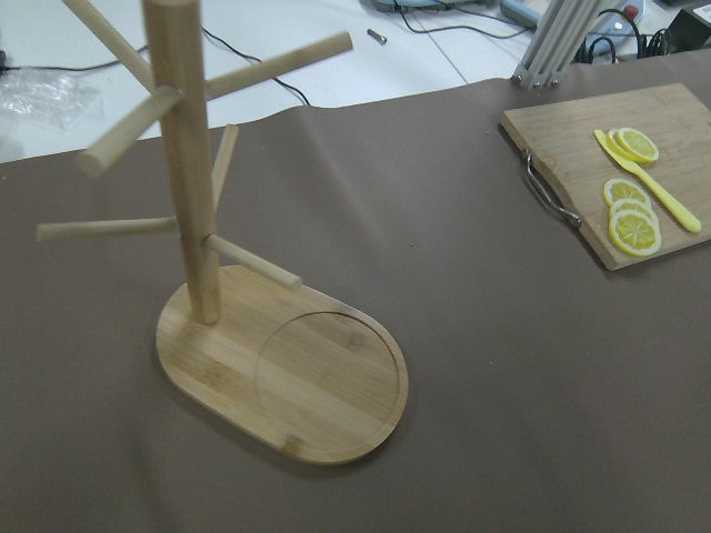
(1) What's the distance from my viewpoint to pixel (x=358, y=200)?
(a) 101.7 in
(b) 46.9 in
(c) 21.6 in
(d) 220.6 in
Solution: c
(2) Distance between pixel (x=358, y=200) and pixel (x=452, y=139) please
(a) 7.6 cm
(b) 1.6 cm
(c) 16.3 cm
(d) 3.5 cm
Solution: c
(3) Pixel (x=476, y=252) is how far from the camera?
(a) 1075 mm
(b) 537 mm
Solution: b
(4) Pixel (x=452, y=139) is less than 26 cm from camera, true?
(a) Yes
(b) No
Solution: b
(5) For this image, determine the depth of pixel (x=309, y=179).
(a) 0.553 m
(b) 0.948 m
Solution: a
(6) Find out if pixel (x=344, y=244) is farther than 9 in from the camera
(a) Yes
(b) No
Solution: a
